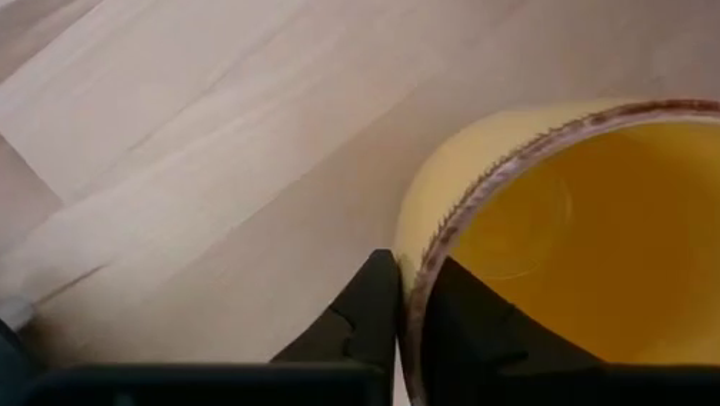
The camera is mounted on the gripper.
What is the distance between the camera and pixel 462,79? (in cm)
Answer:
17.3 cm.
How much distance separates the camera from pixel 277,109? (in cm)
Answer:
16.9 cm.
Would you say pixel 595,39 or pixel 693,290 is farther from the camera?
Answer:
Pixel 595,39.
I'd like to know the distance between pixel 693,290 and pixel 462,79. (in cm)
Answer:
9.9 cm.
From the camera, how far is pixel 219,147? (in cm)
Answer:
16.9 cm.
